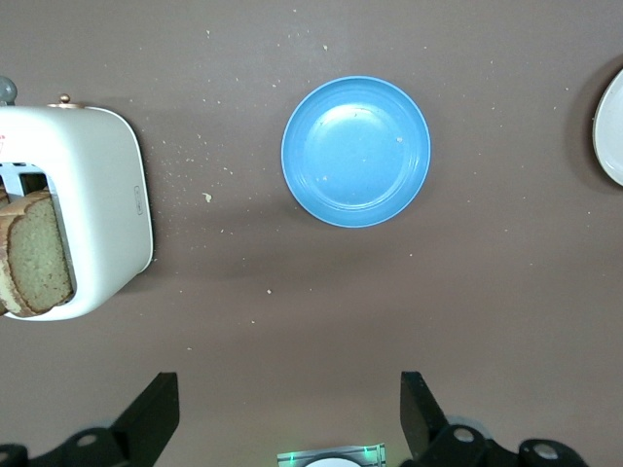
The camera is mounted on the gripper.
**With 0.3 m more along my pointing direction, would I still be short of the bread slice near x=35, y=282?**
No

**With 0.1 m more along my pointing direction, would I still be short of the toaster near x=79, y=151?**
Yes

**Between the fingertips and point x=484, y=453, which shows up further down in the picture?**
Point x=484, y=453

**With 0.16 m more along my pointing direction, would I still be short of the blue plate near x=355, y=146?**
Yes

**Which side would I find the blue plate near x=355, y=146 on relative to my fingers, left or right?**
right

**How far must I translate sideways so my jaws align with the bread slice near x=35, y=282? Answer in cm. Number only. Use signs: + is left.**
24.7

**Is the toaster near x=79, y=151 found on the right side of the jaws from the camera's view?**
No

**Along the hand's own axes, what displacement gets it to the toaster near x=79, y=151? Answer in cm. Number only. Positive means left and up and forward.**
(21.8, 12.8, 21.0)

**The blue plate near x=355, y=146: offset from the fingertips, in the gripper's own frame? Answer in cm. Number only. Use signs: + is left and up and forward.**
(-6.6, 15.6, 36.6)

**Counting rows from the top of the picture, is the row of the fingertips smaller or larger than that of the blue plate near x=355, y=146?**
Larger

